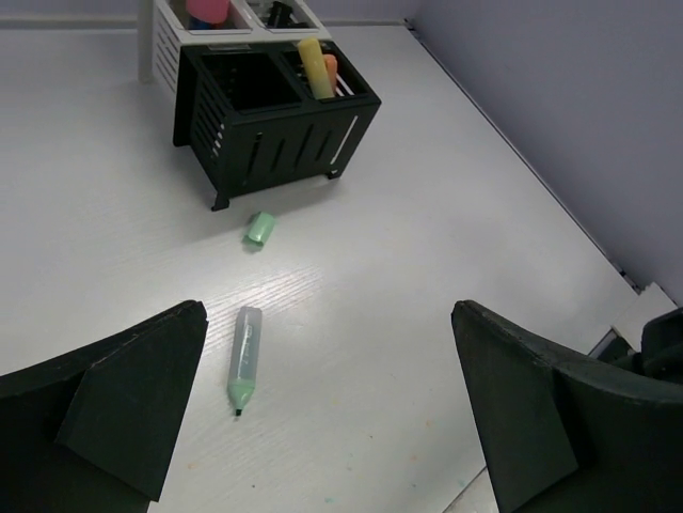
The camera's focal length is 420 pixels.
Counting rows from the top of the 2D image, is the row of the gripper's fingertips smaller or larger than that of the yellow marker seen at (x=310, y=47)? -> Larger.
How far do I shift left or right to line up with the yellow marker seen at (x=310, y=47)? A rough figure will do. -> 30 mm to the left.
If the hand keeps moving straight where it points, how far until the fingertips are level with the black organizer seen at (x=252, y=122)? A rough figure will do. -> Around 254 mm.
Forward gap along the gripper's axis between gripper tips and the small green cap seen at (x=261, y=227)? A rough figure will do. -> Around 239 mm.
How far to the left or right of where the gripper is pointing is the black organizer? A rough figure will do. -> 77 mm to the left.
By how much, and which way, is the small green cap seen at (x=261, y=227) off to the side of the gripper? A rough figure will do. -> 84 mm to the left.
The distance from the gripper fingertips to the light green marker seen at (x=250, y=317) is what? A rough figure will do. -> Around 284 mm.
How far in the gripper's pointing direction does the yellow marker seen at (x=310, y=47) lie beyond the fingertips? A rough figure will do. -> Around 378 mm.
